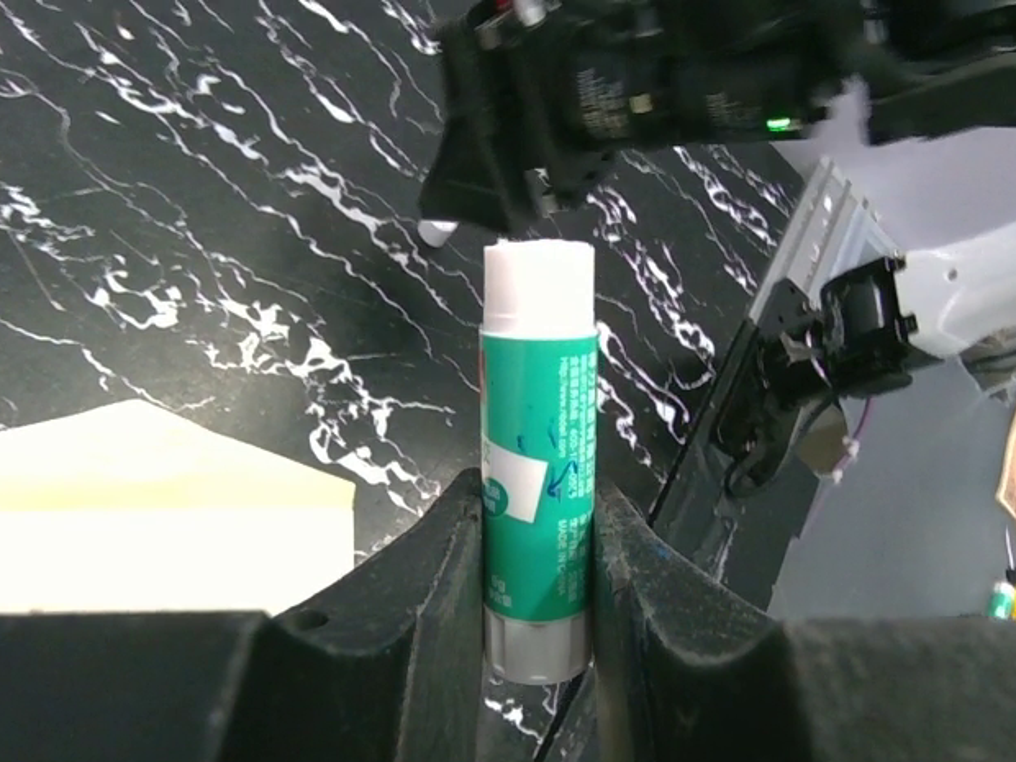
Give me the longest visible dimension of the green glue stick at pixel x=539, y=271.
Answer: 0.072 m
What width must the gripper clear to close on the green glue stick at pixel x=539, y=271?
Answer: 0.018 m
